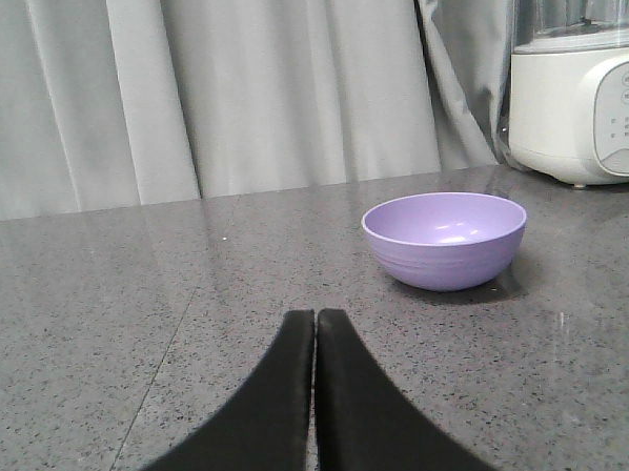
The white kitchen appliance near x=586, y=87 sits 575 mm from the camera.
The camera sees point x=420, y=269 at a depth of 418 mm.
The camera is separated from point x=535, y=393 by 291 mm.
Relative to the camera, point x=404, y=453 sits at a depth of 67 mm.
Between point x=311, y=152 and point x=153, y=402, the one that comes first in depth is point x=153, y=402.
Measured from the camera, point x=315, y=128 is 800 mm away.
Straight-line distance, point x=153, y=402 to the white kitchen appliance near x=586, y=87: 537 mm.
